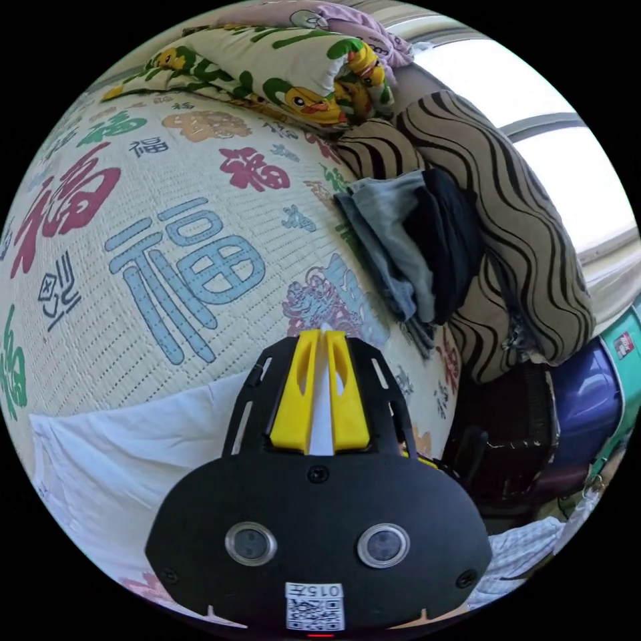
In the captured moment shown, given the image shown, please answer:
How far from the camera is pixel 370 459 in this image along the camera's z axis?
0.049m

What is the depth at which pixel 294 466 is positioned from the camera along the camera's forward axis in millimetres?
48

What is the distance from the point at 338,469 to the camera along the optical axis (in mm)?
47

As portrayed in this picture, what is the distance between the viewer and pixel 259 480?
0.142ft

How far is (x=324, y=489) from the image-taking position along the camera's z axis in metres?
0.042

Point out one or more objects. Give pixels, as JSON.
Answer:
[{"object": "bed mat", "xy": [167, 267]}, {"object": "striped pillow", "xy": [527, 221]}, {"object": "white patterned short sleeve", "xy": [133, 447]}]

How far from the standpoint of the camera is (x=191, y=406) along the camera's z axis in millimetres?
95
